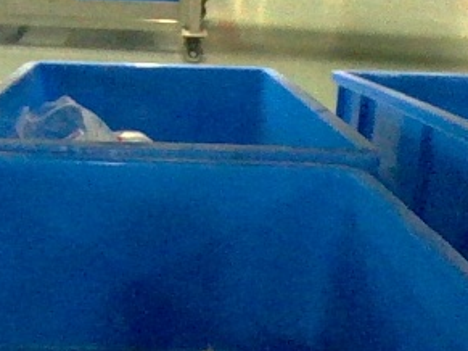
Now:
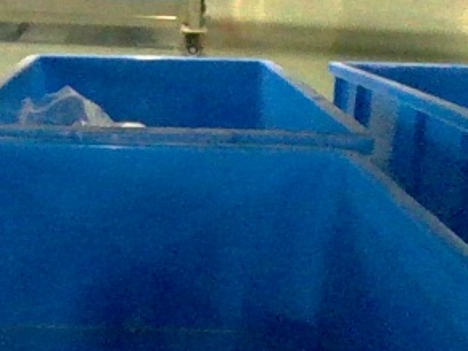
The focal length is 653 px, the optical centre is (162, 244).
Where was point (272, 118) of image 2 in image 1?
[274, 130]
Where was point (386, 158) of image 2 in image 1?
[391, 174]
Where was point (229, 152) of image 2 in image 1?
[231, 169]
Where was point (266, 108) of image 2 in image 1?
[268, 120]
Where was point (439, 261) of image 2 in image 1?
[453, 293]
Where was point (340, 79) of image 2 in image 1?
[343, 89]
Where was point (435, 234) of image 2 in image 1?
[447, 263]
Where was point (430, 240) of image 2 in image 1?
[442, 270]
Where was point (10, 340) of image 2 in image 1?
out of view
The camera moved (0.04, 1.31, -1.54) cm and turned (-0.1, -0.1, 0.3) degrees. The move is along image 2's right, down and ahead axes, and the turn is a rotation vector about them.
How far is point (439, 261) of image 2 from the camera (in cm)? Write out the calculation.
In image 1: (453, 293)
Lens distortion: small
With the camera's turn undone = (453, 293) rotated by (0.1, 0.1, -0.3) degrees = (455, 290)
Shift in y = 290 - 261 = 29 px
Pixels from centre = 290 - 244 = 46 px
Depth = (focal length * move down - pixels from centre * move ahead) / shift = (653 * 1.31 - 46 * (-1.54)) / 29 = (855.43 - (-70.84)) / 29 = 926.27 / 29 = 31.9 cm
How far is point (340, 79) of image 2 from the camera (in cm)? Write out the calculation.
In image 1: (343, 89)
Lens distortion: small
With the camera's turn undone = (343, 89) rotated by (0.1, 0.1, -0.3) degrees = (343, 87)
Shift in y = 87 - 79 = 8 px, too small to triangulate
Depth ~ 89.5 cm
